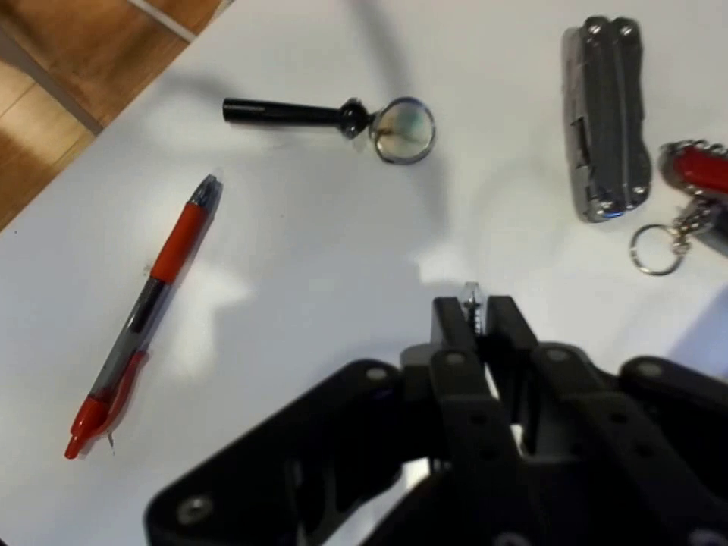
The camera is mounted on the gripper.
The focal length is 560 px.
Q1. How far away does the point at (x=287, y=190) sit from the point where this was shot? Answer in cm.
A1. roughly 27.8 centimetres

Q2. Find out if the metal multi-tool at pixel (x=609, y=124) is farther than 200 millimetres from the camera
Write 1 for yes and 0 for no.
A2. 1

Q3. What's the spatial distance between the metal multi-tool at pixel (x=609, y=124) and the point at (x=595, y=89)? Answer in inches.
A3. roughly 0.7 inches

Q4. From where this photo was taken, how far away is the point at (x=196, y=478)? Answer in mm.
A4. roughly 91 millimetres

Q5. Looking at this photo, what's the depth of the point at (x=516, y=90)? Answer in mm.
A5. roughly 283 millimetres

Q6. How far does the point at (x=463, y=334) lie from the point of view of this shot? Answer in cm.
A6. roughly 14.1 centimetres

